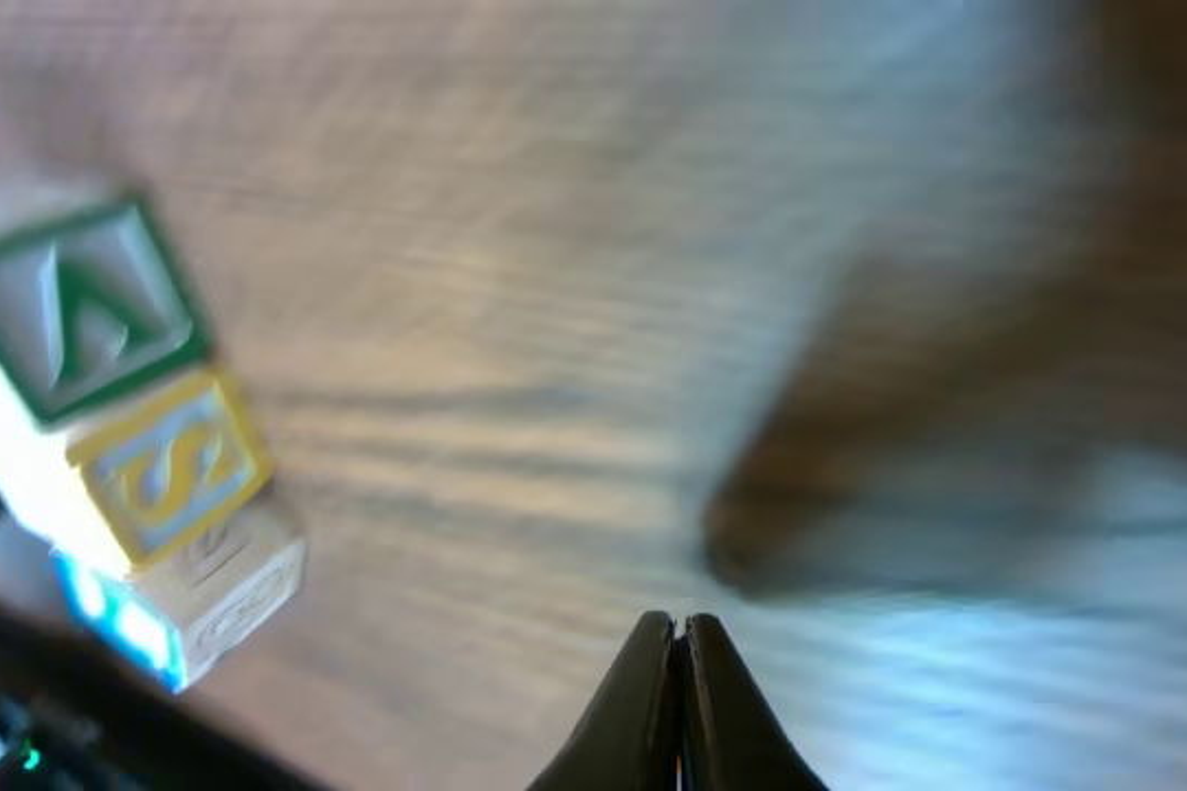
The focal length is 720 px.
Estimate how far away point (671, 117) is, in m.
0.069
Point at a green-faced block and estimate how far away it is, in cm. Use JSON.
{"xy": [89, 315], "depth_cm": 11.0}
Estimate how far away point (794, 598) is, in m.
0.097
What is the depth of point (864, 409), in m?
0.077
